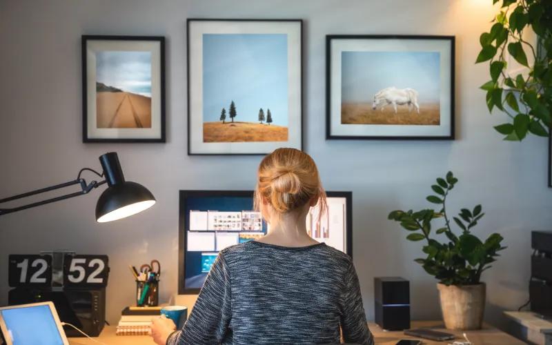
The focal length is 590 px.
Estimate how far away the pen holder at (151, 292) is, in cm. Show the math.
Edges: (154, 280), (154, 306)
Real size across the view ≈ 10.1 cm
Size in the image = 306 - 280 = 26 px
Depth = focal length * real size / size in the image = 590 * 10.1 / 26 = 229.2 cm
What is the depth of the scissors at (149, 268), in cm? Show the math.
Edges: (139, 268), (160, 268)
Real size across the view ≈ 8.5 cm
Size in the image = 160 - 139 = 21 px
Depth = focal length * real size / size in the image = 590 * 8.5 / 21 = 238.8 cm
